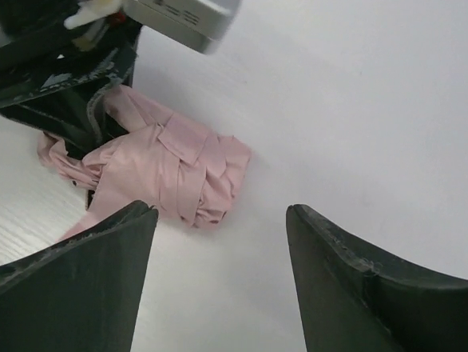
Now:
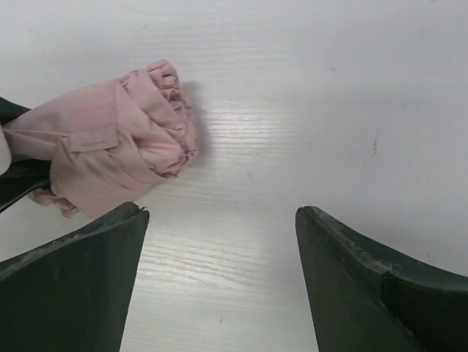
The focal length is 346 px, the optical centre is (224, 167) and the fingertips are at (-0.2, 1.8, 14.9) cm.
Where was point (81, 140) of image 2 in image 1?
[168, 138]
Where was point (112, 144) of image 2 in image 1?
[188, 161]
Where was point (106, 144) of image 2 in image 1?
[184, 157]
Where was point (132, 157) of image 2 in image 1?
[195, 181]
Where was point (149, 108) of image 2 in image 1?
[231, 164]
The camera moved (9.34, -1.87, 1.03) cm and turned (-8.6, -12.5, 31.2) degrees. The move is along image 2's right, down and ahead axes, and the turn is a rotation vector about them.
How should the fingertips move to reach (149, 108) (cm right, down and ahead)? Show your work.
Same point in image 1: (231, 164)
Lens distortion: small
Corrected for the turn = (231, 164) rotated by (8.6, 12.5, -31.2) degrees = (288, 89)
Shift in x = 288 - 149 = 139 px
Pixels from centre = 288 - 224 = 64 px
Depth = (focal length * move right - pixels from centre * move ahead) / shift = (346 * 9.34 - 64 * 1.03) / 139 = (3231.64 - 65.92) / 139 = 3165.72 / 139 = 22.8 cm
Right of the camera = (x - centre x) * depth / focal length = (149 - 224) * 22.8 / 346 = -4.9 cm
Down from the camera = (y - centre y) * depth / focal length = (108 - 167) * 22.8 / 346 = -3.9 cm
From the fingertips = (right, down, depth) - fingertips = (-4.9, -3.9, 22.8) - (-0.2, 1.8, 14.9) = (-4.7, -5.7, 7.9) cm
Would closing now pinch that exact spot? no
